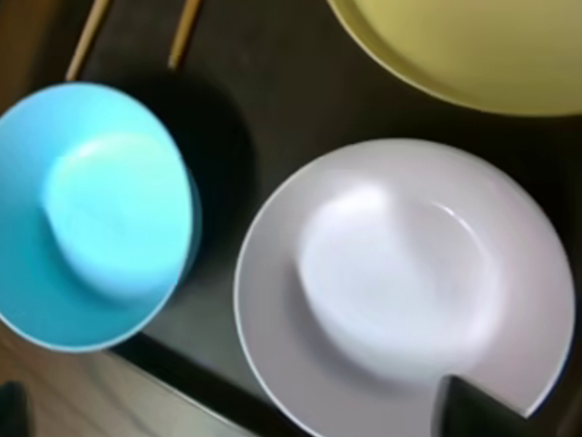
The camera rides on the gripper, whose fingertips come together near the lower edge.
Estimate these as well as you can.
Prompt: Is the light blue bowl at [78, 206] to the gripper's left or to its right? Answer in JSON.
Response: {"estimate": "left"}

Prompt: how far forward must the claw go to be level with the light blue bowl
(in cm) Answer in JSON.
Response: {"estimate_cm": 18.6}

